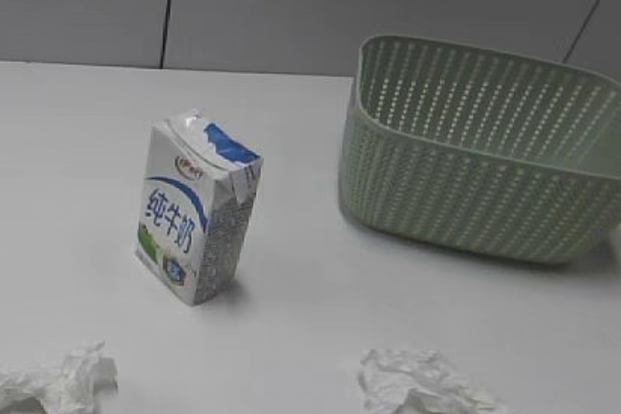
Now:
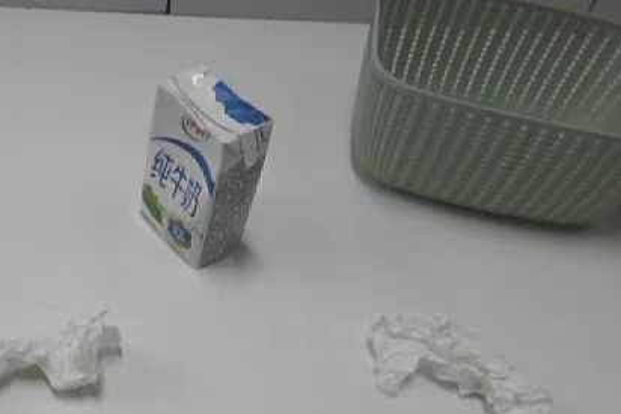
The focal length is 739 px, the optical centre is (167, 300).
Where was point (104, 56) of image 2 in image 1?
[100, 105]
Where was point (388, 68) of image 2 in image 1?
[372, 114]
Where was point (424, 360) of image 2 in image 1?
[413, 392]
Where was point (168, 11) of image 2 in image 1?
[161, 65]
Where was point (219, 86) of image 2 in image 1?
[210, 128]
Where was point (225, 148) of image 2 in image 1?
[217, 185]
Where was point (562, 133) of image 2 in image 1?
[539, 173]
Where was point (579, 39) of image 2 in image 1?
[553, 88]
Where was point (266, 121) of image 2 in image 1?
[255, 159]
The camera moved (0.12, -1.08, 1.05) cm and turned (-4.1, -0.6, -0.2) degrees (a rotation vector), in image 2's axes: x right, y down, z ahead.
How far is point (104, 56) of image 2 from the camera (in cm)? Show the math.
Same point in image 1: (100, 105)
Lens distortion: small
Without the rotation = (100, 105) rotated by (4.1, 0.6, 0.2) degrees = (107, 47)
Disparity in y = 47 - 56 = -9 px, too small to triangulate
Depth by eye ≈ 60.5 cm
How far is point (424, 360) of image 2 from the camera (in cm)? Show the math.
Same point in image 1: (413, 392)
Lens distortion: small
Without the rotation = (413, 392) rotated by (4.1, 0.6, 0.2) degrees = (420, 340)
Disparity in y = 340 - 360 = -20 px
Pixels from centre = 340 - 300 = 40 px
Depth = (focal length × move down - pixels from centre × move ahead) / disparity = (739 × (-1.08) - 40 × 1.05) / (-20) = (-798.12 - 42) / (-20) = -840.12 / (-20) = 42.0 cm
